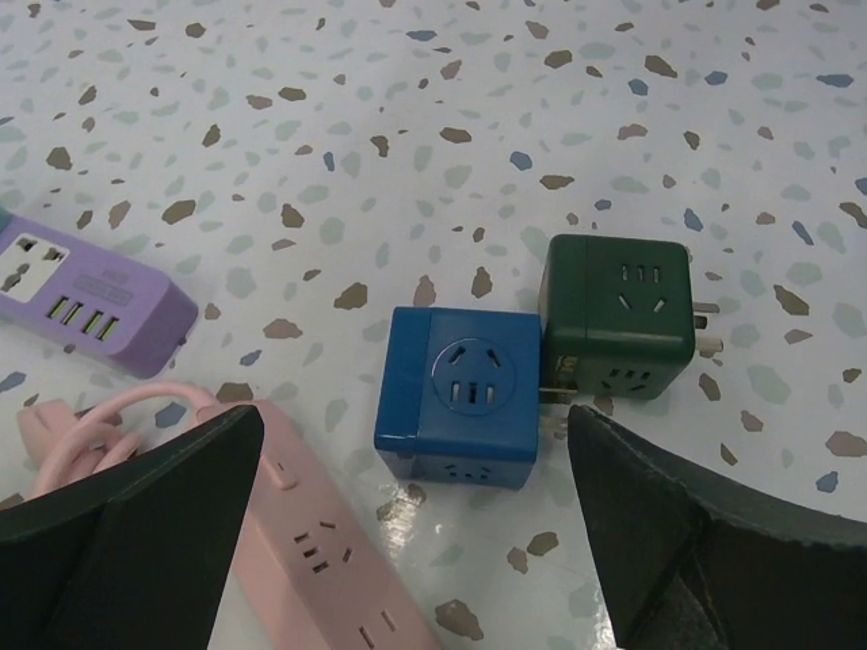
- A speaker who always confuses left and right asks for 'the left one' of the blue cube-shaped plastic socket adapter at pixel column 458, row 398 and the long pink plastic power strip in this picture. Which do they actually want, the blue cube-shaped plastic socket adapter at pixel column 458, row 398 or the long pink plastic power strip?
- The blue cube-shaped plastic socket adapter
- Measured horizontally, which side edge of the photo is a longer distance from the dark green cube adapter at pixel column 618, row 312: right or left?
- Left
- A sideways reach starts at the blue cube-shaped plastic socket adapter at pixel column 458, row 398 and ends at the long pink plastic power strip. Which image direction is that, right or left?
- Left
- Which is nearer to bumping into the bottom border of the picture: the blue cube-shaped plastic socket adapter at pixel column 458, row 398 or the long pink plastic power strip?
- The long pink plastic power strip
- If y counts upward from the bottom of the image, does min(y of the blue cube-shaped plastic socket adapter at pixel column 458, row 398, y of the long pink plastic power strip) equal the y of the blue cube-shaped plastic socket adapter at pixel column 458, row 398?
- No
